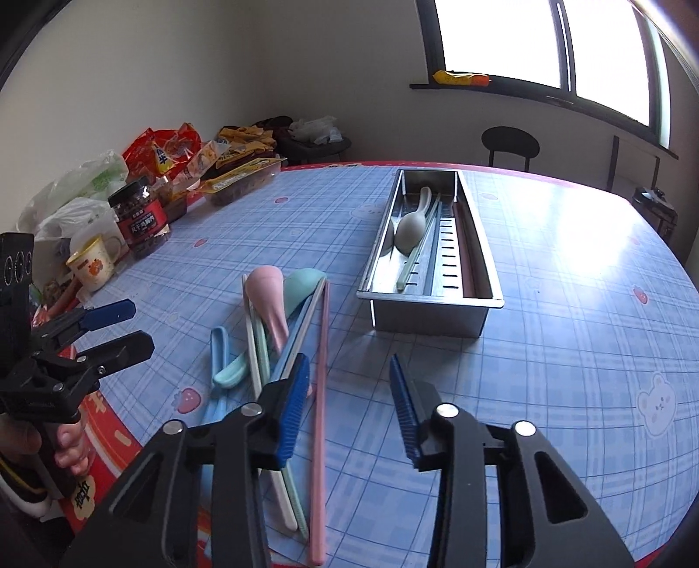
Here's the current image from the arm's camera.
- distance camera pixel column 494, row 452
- Approximately 6.1 centimeters
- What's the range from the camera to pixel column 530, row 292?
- Approximately 20.4 centimeters
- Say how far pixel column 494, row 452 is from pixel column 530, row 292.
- Approximately 19.3 centimeters
